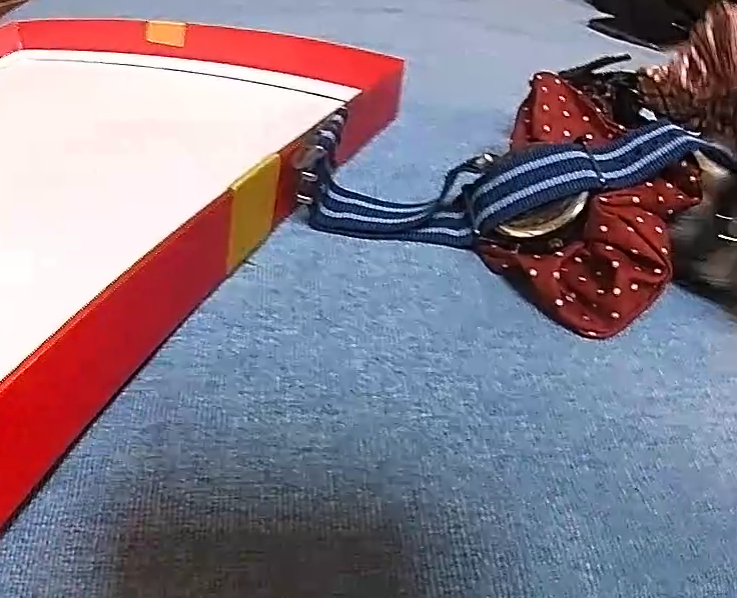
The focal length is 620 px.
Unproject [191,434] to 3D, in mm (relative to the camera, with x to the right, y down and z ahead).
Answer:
(-42, 32, 141)

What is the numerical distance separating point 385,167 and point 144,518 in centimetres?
17.4

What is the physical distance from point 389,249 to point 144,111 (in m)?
0.151

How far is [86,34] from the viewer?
12.88 inches

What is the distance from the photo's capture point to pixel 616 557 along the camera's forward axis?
127mm

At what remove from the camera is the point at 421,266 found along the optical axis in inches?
7.85

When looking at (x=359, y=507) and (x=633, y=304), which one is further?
(x=633, y=304)

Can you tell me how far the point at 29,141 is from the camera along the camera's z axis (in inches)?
9.76

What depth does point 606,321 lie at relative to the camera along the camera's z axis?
18.1 centimetres

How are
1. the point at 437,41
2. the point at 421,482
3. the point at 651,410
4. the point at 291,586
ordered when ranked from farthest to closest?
the point at 437,41, the point at 651,410, the point at 421,482, the point at 291,586

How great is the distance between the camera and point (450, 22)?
46.8 centimetres

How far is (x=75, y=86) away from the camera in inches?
11.76

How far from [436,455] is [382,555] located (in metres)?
0.031

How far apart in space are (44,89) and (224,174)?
156 mm

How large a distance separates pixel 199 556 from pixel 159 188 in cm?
14.8

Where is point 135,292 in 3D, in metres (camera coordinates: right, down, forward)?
(-0.054, -0.003, 0.138)

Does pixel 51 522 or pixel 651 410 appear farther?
pixel 651 410

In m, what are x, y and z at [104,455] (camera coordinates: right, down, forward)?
(-0.063, 0.036, 0.134)

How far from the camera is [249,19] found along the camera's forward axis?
0.436 m

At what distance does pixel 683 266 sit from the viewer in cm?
19.8

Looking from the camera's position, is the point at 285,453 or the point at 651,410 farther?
the point at 651,410

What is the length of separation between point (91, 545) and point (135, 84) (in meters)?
0.257

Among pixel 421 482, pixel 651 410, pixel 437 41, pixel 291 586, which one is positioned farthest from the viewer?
pixel 437 41
